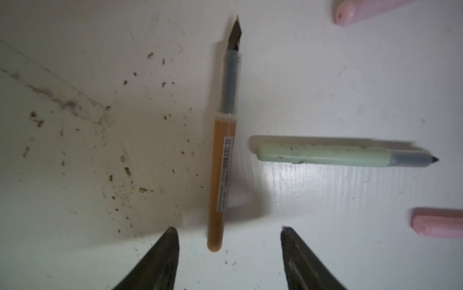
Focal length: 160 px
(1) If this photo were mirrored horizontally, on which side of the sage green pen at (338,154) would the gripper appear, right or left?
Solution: right
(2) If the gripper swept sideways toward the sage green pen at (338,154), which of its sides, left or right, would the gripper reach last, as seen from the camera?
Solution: right
